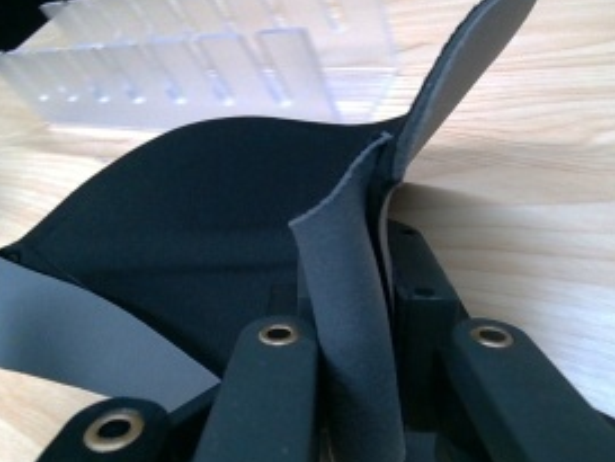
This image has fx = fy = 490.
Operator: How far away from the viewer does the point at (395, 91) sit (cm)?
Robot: 26cm
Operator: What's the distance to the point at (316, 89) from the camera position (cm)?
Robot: 22cm
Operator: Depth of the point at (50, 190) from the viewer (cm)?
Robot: 33cm
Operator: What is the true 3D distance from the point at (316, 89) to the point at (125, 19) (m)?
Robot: 0.20m
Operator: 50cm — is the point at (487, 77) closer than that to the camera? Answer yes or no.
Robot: yes
